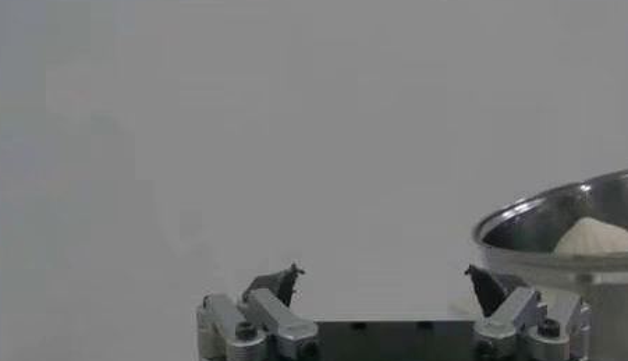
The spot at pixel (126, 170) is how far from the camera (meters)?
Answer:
Somewhere near 0.623 meters.
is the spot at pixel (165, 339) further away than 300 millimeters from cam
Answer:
Yes
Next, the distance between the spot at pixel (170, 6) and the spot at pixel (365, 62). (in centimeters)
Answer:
I'd say 26.6 centimeters.
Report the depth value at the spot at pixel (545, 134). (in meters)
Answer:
About 0.657 meters.
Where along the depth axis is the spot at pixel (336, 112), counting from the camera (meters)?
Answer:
0.633 meters, roughly.
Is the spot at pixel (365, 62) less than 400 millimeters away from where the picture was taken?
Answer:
No
